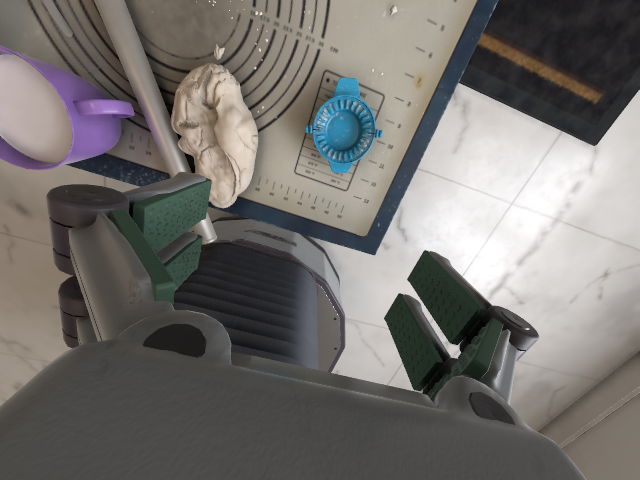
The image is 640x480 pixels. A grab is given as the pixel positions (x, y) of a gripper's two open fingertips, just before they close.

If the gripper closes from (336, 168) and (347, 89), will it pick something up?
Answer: No

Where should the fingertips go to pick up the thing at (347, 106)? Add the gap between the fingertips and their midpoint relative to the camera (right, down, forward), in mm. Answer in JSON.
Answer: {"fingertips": [[316, 157], [371, 103]], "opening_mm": 88, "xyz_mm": [28, -133, 291]}

